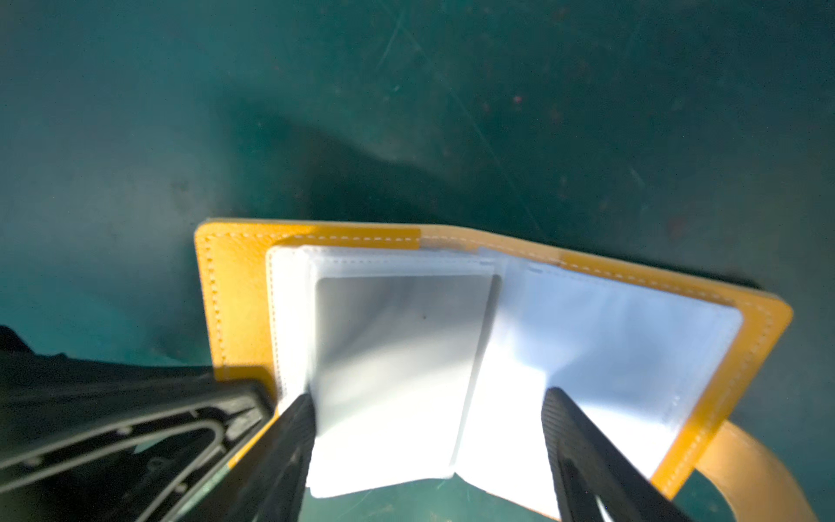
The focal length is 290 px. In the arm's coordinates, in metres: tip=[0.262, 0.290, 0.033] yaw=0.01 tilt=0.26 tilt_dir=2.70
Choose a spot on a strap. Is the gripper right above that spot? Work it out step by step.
Strap: at (746, 472)
Spot straight below the gripper: (419, 395)
Offset right in the picture ≈ 0.101 m
Offset up in the picture ≈ -0.014 m
Picture right, in the arm's axes = (cos(yaw), sin(yaw)) = (cos(0.01), sin(0.01)) = (1.000, 0.010)
Picture up, in the arm's axes = (-sin(yaw), cos(yaw)) = (-0.010, 1.000)
Move = offset right × picture right + offset up × picture up = 0.101 × (1.000, 0.010) + (-0.014) × (-0.010, 1.000) = (0.101, -0.013) m
Target = tip + move = (0.262, 0.290) + (0.101, -0.013) = (0.363, 0.277) m
Length of the move = √(0.101² + (-0.013)²) = 0.102 m
Lined up (within 0.02 m)? 0.102 ≥ 0.02, so no
